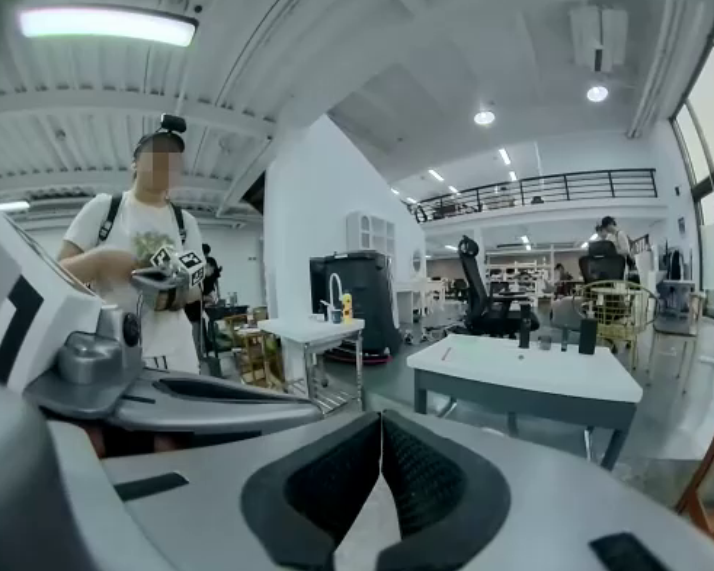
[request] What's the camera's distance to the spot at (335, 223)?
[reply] 3.24 m
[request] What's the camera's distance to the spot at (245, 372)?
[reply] 2.14 m
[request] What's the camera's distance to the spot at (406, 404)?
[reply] 1.21 m
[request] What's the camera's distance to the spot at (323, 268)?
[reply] 2.19 m
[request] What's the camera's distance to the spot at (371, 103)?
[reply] 4.93 m
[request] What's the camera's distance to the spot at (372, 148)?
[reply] 6.88 m
